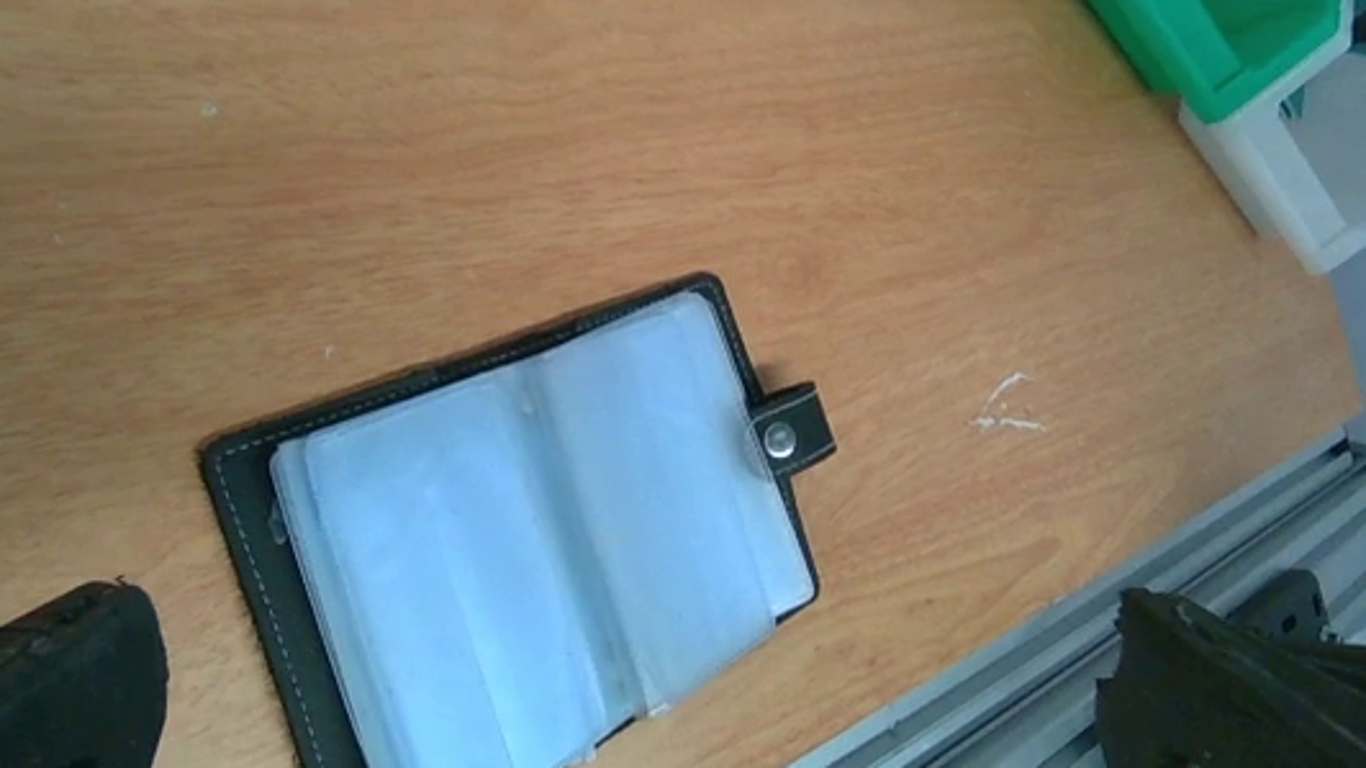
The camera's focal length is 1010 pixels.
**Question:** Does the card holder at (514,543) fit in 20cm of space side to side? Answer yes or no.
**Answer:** yes

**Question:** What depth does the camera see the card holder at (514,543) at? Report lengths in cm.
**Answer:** 23.9

